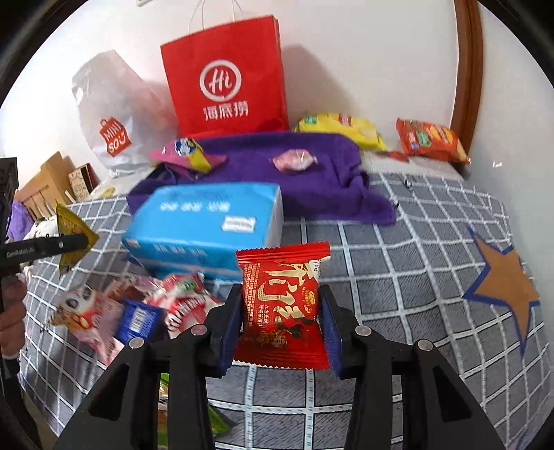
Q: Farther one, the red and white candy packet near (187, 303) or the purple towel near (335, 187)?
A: the purple towel
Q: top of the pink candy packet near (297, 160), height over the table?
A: 0.034 meters
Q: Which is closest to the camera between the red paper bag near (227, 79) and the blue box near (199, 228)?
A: the blue box
